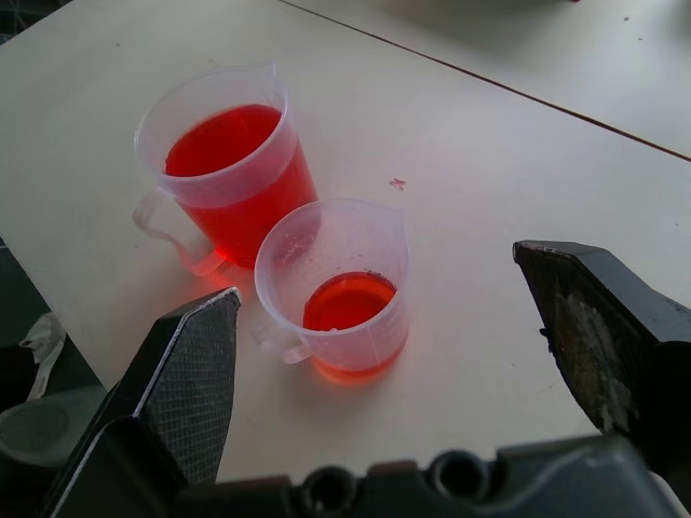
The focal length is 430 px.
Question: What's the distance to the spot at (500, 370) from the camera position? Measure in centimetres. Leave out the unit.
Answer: 24.4

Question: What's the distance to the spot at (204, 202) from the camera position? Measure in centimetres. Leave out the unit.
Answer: 24.1

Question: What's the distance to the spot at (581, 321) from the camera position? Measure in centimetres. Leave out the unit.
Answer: 7.6

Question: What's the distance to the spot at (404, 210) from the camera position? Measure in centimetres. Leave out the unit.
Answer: 30.8

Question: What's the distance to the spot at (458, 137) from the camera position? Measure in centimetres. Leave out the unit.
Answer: 33.6

